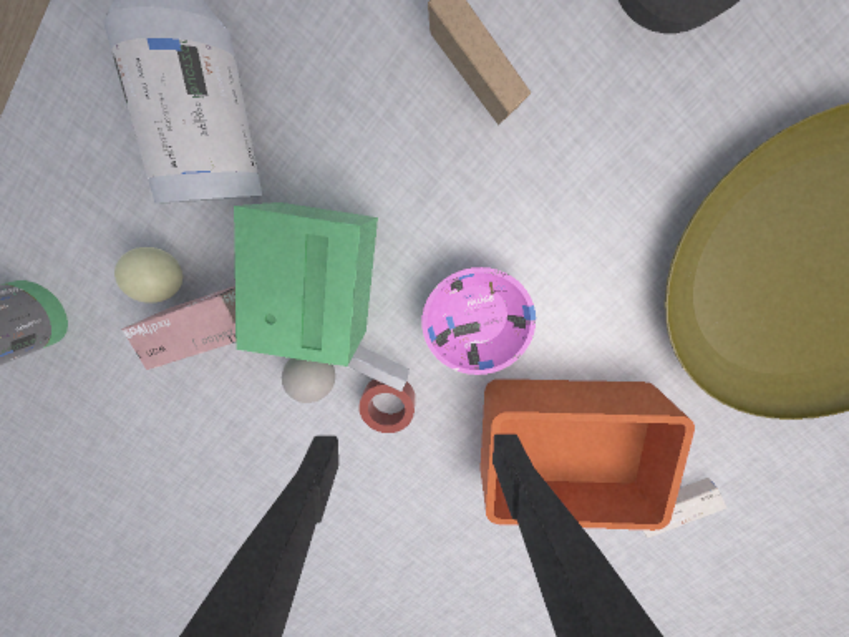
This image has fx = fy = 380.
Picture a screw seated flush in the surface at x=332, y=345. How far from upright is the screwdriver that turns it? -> 0 deg
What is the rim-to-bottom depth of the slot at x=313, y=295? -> 0.004 metres
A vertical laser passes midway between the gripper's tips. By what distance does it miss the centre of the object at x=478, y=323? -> 0.038 metres
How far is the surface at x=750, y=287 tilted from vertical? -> 90 deg
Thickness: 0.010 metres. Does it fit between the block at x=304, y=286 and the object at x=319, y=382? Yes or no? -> yes
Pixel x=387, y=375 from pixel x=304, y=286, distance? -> 0.104 metres
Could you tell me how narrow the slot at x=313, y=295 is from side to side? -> 0.014 metres
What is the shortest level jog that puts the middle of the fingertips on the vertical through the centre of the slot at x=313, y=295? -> 0.081 metres
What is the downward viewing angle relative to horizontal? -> 71 deg
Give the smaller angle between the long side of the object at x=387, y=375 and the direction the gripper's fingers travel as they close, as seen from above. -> 26 deg
